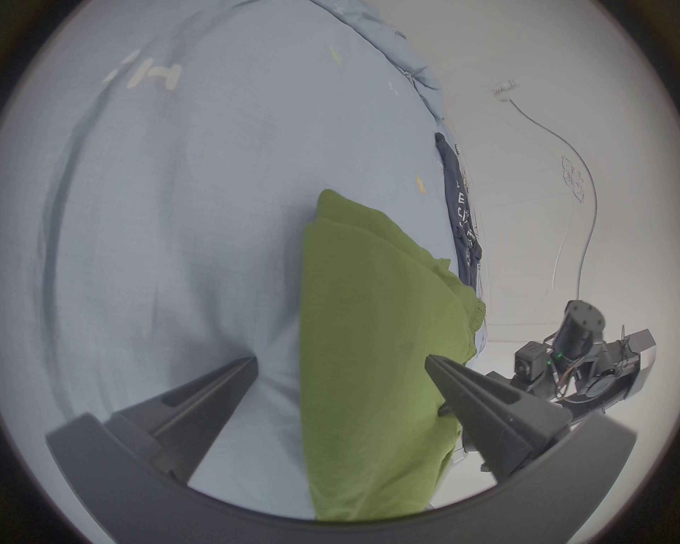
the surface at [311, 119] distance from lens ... 5 inches.
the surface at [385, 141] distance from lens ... 8 inches.
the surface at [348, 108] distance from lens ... 6 inches.
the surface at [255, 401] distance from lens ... 3 inches.
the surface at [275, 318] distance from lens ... 3 inches.
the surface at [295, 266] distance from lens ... 4 inches.
